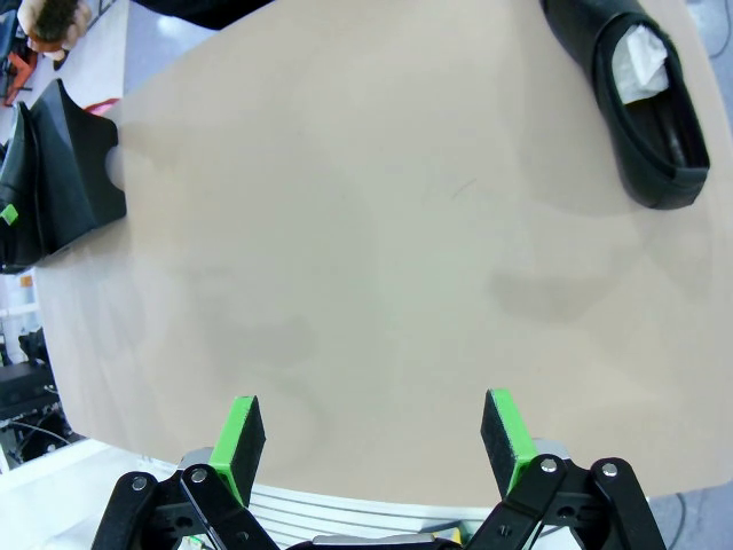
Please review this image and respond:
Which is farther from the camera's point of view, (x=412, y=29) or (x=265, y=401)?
(x=265, y=401)

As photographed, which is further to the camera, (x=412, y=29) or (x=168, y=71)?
(x=168, y=71)

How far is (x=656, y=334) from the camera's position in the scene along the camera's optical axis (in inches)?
11.62

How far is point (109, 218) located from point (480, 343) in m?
0.522

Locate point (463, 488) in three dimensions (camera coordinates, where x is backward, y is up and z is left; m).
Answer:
(-0.385, -0.213, -0.100)

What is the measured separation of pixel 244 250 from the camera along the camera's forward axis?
45.9cm

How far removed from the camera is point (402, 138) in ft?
1.210

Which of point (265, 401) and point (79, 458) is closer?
point (265, 401)

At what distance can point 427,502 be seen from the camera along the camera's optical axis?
0.403 m

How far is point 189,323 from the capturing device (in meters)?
0.513

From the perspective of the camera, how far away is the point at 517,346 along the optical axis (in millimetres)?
349

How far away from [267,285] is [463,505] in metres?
0.320

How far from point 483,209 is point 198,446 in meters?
0.505

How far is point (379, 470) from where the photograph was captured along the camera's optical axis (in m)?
0.422

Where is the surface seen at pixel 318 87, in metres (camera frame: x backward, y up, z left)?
(-0.397, 0.202, 0.049)

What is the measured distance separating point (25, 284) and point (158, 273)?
285.6 cm

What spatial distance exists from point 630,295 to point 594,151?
125 millimetres

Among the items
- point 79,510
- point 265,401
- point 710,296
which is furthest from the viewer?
point 79,510

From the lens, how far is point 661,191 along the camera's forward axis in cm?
22.9

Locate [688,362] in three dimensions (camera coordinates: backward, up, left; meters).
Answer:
(-0.283, -0.071, -0.285)

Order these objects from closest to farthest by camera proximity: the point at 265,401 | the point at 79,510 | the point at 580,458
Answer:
the point at 580,458 < the point at 265,401 < the point at 79,510

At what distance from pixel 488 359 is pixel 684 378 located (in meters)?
0.189

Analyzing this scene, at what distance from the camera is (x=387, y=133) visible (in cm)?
37.4
